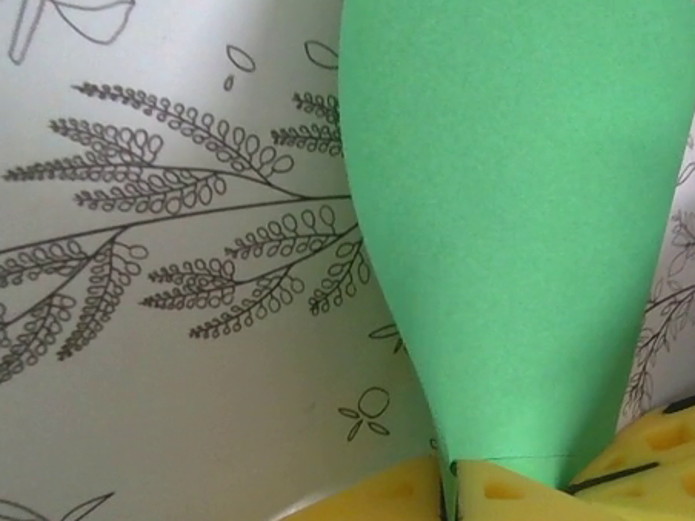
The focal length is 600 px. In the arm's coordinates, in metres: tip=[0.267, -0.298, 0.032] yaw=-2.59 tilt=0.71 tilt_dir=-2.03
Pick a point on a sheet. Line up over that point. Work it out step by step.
Sheet: pixel (517, 208)
Where the gripper would land: (390, 453)
Gap right in the picture: about 0.024 m
Gap up in the picture: about 0.044 m
Picture right, in the arm's axes = (cos(yaw), sin(yaw)) = (cos(-2.59), sin(-2.59)) = (-0.852, -0.524)
Picture up, in the arm's axes = (-sin(yaw), cos(yaw)) = (0.524, -0.852)
Move = gap right * picture right + gap up * picture up = 0.024 * (-0.852, -0.524) + 0.044 * (0.524, -0.852) = (0.003, -0.050) m
Goal = tip + move = (0.267, -0.298) + (0.003, -0.050) = (0.270, -0.348) m
Length of the move = sqrt(0.003^2 + (-0.050)^2) = 0.050 m
Already lined up (within 0.02 m)? 0.050 >= 0.02, so no
